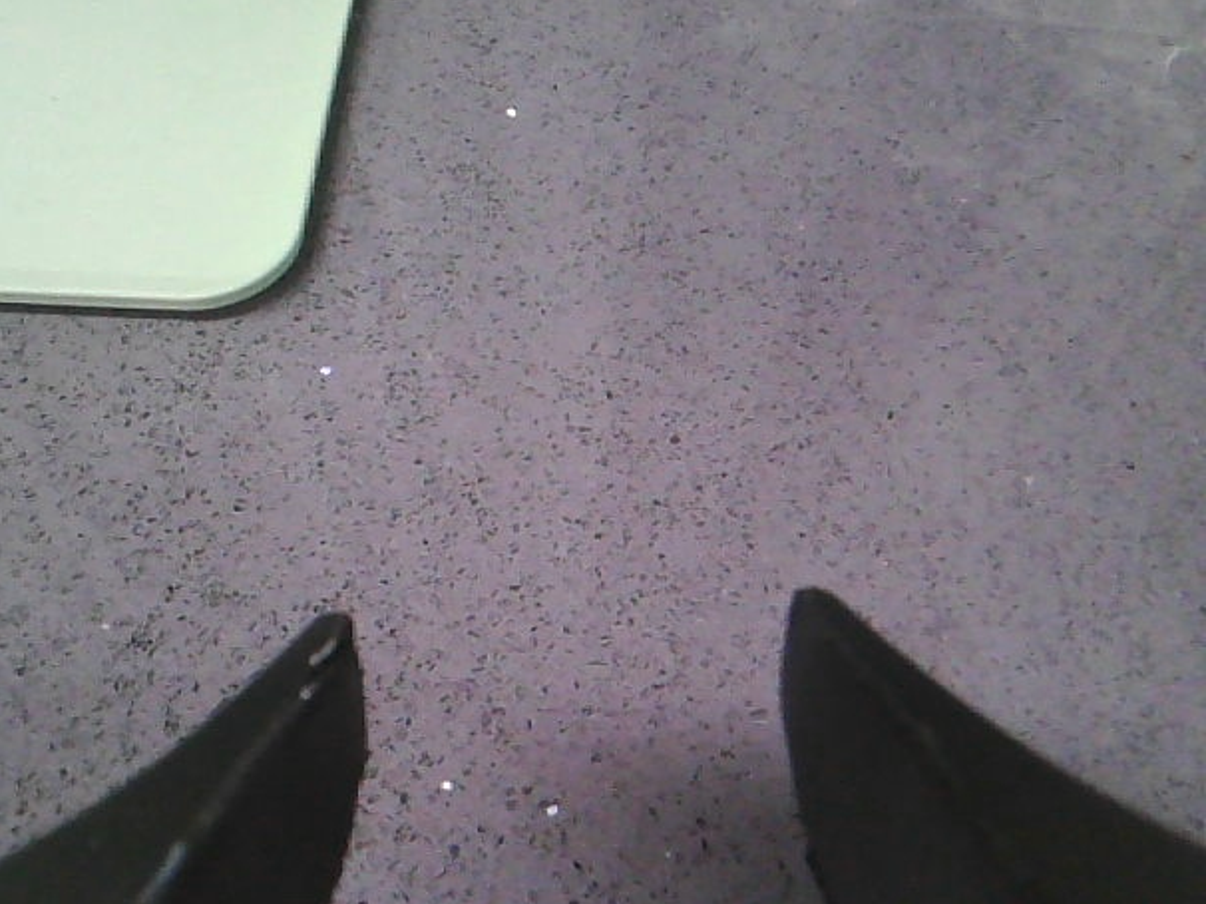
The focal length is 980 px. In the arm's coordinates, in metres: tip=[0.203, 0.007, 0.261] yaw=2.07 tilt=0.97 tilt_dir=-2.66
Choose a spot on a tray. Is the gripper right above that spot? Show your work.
Tray: at (112, 112)
Going straight down, the gripper lands at: (582, 893)
Gap right in the picture ≈ -0.175 m
Gap up in the picture ≈ 0.276 m
Picture right, in the arm's axes = (cos(yaw), sin(yaw)) = (cos(2.07), sin(2.07)) = (-0.479, 0.878)
Picture up, in the arm's axes = (-sin(yaw), cos(yaw)) = (-0.878, -0.479)
Move = gap right * picture right + gap up * picture up = -0.175 * (-0.479, 0.878) + 0.276 * (-0.878, -0.479) = (-0.159, -0.286) m
New position = tip + move = (0.203, 0.007) + (-0.159, -0.286) = (0.044, -0.279) m
Length of the move = sqrt((-0.159)^2 + (-0.286)^2) = 0.327 m
Lined up (within 0.02 m)? 0.327 >= 0.02, so no
